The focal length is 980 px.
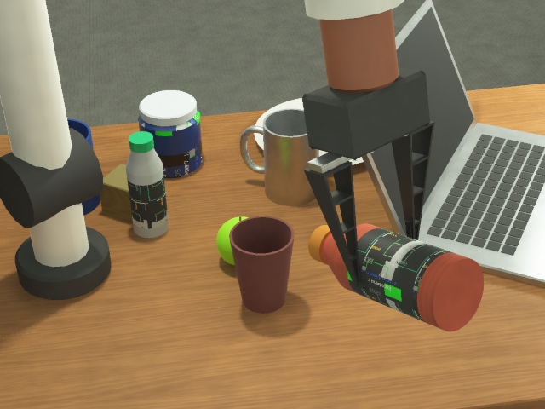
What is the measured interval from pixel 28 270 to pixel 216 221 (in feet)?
0.850

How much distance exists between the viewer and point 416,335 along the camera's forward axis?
1107 millimetres

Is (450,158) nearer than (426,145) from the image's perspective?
No

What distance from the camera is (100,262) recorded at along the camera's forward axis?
1176 mm

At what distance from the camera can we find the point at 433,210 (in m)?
1.281

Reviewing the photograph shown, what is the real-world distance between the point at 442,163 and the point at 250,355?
42.6cm

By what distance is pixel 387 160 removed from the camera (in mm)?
1211

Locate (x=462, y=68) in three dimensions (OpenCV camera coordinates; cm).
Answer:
(64.5, -46.0, 331.9)

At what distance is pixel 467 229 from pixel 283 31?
2.441 metres

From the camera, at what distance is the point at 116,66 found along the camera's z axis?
3.387 metres

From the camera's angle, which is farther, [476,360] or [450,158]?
[450,158]

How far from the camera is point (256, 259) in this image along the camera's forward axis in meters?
1.084

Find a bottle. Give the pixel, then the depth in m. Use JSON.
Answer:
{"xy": [407, 275], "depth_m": 0.685}

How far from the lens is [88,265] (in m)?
1.167

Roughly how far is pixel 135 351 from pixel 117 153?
422 mm

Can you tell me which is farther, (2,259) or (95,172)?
(2,259)

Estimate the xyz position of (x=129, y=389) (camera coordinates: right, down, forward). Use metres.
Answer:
(-0.153, 0.198, 1.048)

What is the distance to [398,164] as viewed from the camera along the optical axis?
72.5 centimetres
